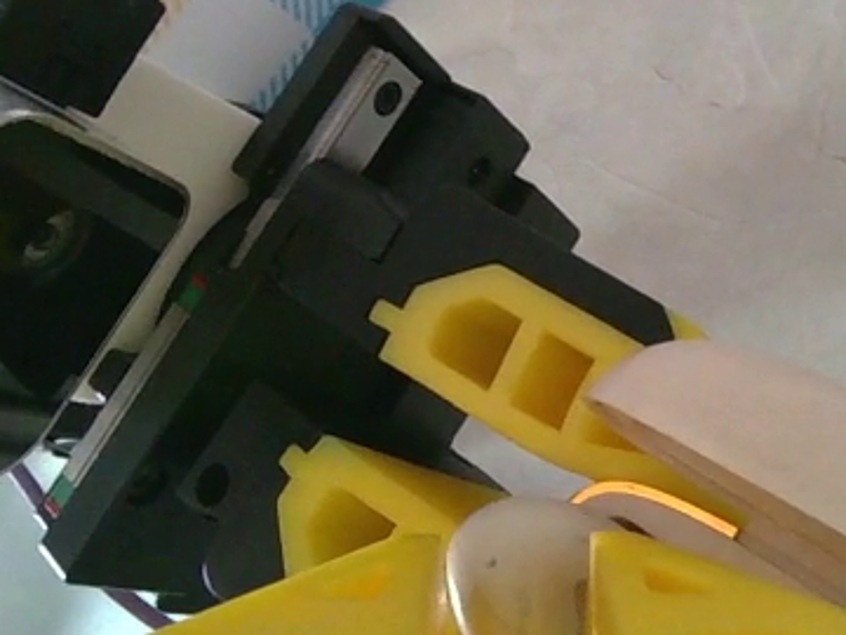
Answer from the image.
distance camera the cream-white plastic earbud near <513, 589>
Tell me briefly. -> The camera is separated from the cream-white plastic earbud near <513, 589> by 8.6 cm.
